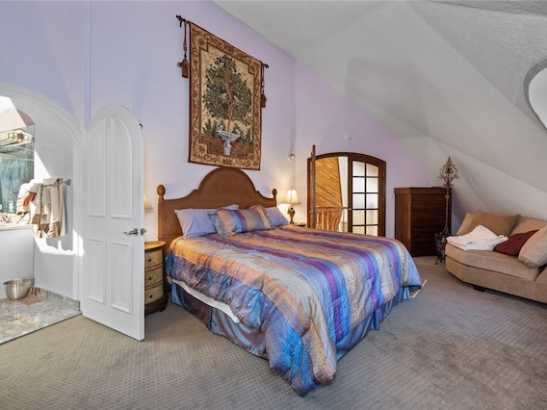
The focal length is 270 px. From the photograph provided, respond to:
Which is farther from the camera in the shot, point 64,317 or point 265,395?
point 64,317

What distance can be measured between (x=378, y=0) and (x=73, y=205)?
3662mm

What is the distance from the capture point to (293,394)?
1.67m

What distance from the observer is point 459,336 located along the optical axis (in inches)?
89.3

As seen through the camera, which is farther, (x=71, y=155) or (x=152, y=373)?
(x=71, y=155)

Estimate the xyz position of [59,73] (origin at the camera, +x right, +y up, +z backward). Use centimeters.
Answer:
(-199, 122, -264)

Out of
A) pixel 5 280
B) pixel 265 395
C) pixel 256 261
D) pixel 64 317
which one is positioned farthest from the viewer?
pixel 5 280

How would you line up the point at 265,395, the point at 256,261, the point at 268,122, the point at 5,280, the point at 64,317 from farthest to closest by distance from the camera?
the point at 268,122 > the point at 5,280 > the point at 64,317 > the point at 256,261 > the point at 265,395

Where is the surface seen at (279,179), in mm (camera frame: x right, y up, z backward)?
(122, 465, -4999)

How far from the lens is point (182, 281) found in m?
2.76

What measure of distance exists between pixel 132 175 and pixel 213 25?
8.78 ft

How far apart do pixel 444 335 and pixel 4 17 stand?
14.8ft

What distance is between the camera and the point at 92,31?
2751 mm

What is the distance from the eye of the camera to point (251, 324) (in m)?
1.94

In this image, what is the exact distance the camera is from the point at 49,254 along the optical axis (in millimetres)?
3244

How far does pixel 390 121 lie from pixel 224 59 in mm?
2877

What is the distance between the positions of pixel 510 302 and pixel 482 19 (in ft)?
9.39

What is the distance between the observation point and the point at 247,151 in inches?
170

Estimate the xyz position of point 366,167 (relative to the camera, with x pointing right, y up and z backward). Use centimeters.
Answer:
(179, 71, -519)

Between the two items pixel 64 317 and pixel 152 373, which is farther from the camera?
pixel 64 317

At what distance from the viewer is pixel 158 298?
2.81 meters

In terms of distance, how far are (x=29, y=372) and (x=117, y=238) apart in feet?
3.36

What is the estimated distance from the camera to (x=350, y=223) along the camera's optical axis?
17.2ft
